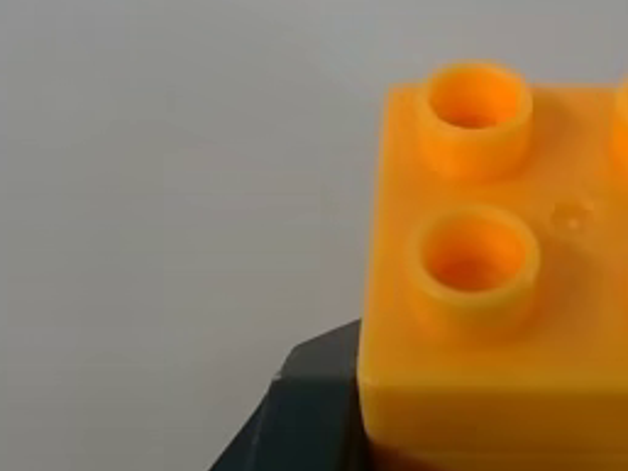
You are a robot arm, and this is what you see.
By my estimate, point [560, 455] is 7.1 centimetres from the camera.
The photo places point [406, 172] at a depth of 8.1 centimetres.
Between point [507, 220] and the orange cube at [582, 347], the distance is 1.1 centimetres.
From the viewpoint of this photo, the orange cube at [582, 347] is 6.7 centimetres away.
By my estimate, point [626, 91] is 7.7 centimetres from the camera.
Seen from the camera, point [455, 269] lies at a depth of 7.3 centimetres.
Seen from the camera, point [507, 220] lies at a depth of 7.0 centimetres.
